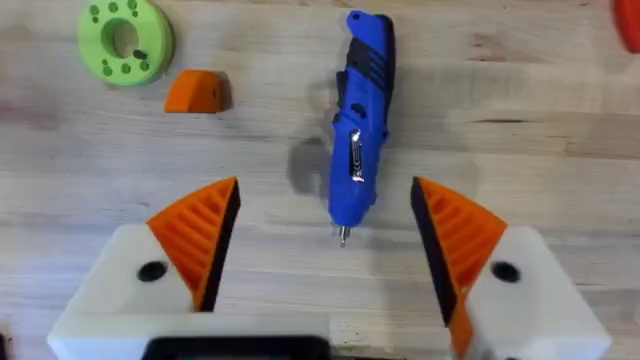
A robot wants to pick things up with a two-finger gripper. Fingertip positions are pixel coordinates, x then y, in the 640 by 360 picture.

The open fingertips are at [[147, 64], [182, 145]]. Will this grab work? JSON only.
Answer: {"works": false, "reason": "slips"}

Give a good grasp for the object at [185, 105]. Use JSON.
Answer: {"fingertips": [[178, 66], [205, 121]]}

